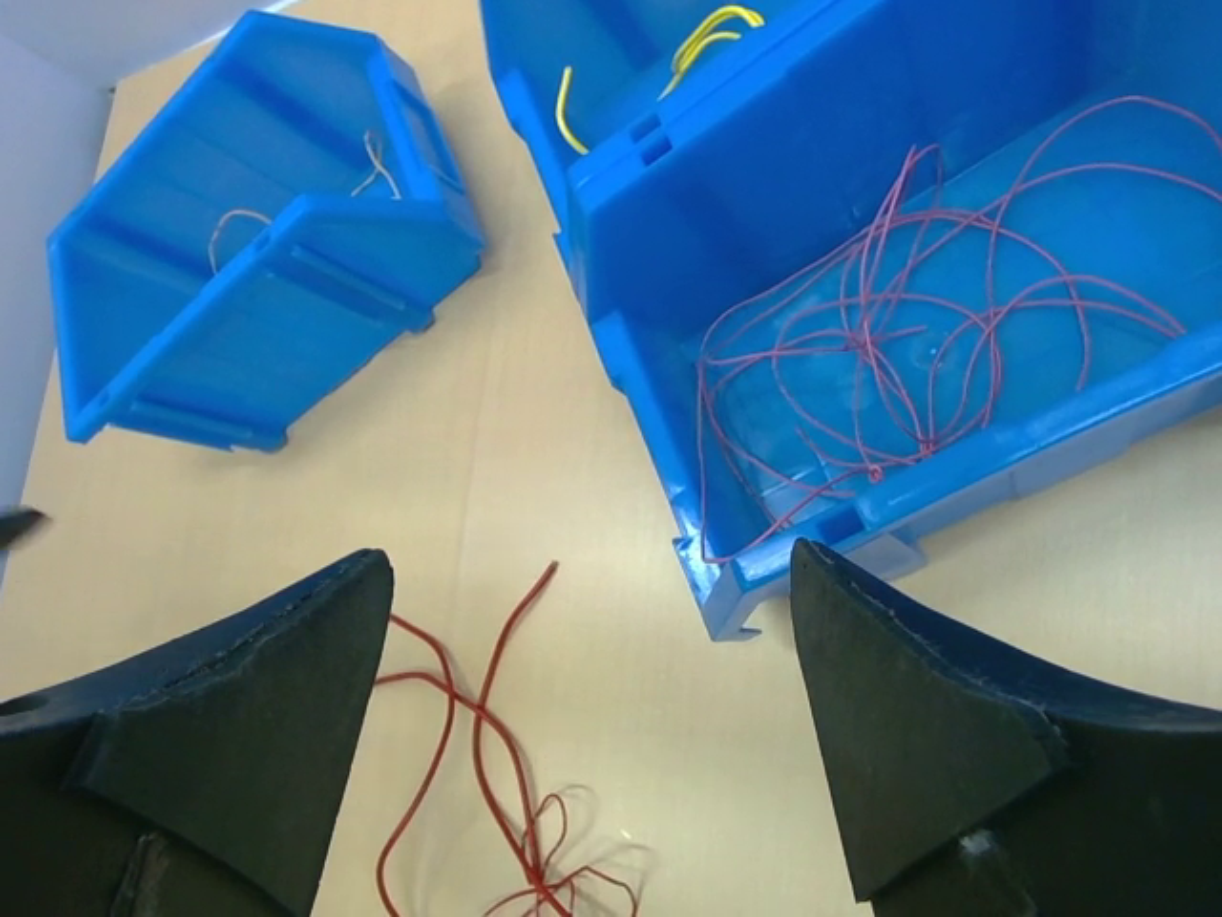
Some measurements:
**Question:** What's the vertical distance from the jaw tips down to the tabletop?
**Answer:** I'd estimate 7.2 in.

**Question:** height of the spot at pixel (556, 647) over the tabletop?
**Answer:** Its height is 0.0 in.

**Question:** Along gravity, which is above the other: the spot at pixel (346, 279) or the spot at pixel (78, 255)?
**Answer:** It's the spot at pixel (78, 255).

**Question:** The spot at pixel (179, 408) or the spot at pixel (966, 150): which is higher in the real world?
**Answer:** The spot at pixel (179, 408) is higher.

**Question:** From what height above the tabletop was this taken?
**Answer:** It's 12.3 in up.

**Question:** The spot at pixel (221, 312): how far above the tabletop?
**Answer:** It's 4.0 in up.

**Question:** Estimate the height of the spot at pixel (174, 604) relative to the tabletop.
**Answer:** Its height is 0.0 in.

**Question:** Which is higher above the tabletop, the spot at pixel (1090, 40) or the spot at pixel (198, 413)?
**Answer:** It's the spot at pixel (198, 413).

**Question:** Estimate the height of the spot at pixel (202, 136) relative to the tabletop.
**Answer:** Its height is 3.6 in.

